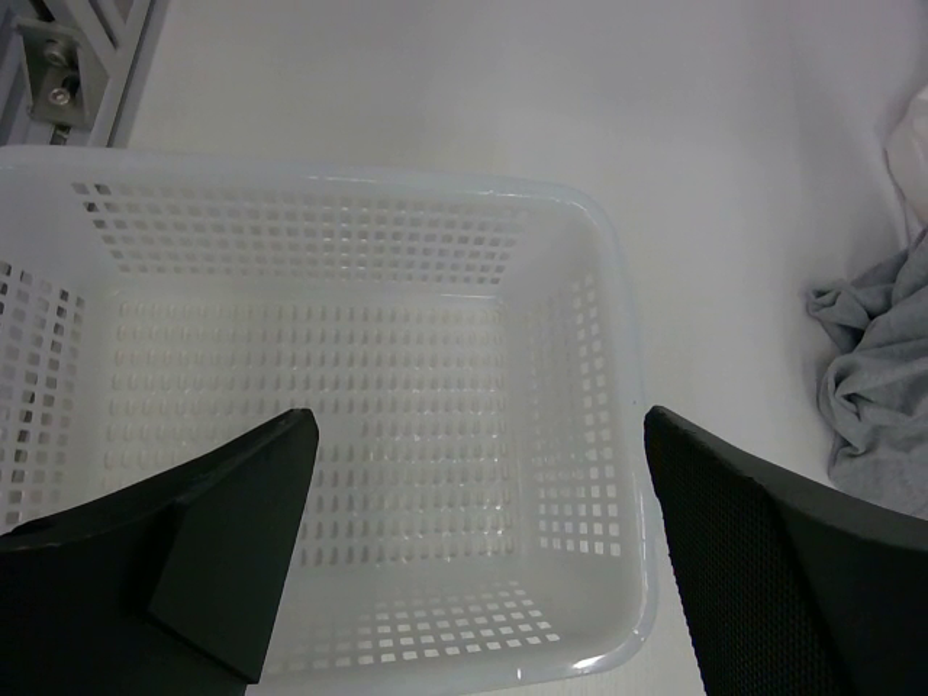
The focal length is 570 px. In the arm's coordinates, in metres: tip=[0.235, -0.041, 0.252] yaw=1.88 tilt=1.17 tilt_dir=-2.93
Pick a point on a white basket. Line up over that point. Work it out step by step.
White basket: at (435, 186)
Spot straight below the gripper: (397, 478)
Gap right in the image ≈ 0.006 m
Gap up in the image ≈ 0.154 m
Image right, in the arm's axes = (cos(yaw), sin(yaw)) = (cos(1.88), sin(1.88)) = (-0.304, 0.953)
Image up, in the arm's axes = (-sin(yaw), cos(yaw)) = (-0.953, -0.304)
Move = gap right · image right + gap up · image up = 0.006 · (-0.304, 0.953) + 0.154 · (-0.953, -0.304) = (-0.149, -0.041) m
New position = tip + move = (0.235, -0.041) + (-0.149, -0.041) = (0.086, -0.082) m
Length of the move = √((-0.149)² + (-0.041)²) = 0.155 m
Lined up before moving (within 0.02 m)? 0.155 ≥ 0.02, so no
